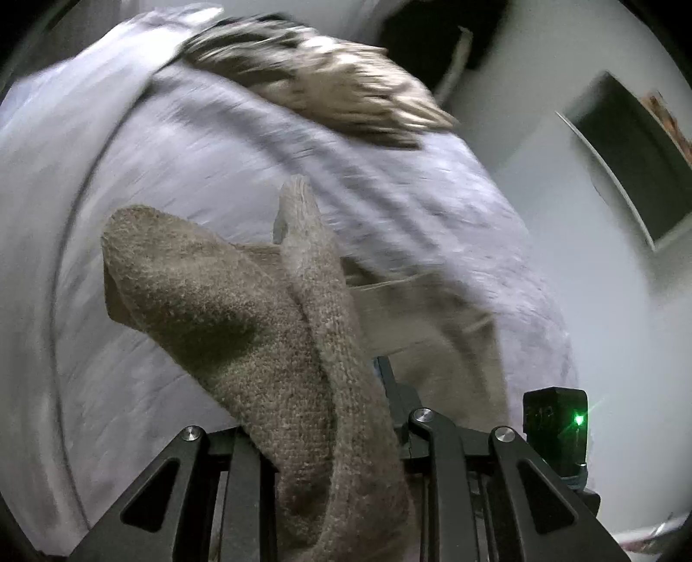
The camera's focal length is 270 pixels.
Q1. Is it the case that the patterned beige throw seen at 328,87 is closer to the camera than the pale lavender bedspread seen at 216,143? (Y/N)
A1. N.

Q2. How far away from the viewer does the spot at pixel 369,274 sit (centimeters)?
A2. 28.9 centimeters.

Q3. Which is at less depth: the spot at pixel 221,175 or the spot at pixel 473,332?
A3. The spot at pixel 221,175.

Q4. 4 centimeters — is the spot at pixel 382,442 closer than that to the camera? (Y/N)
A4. N.

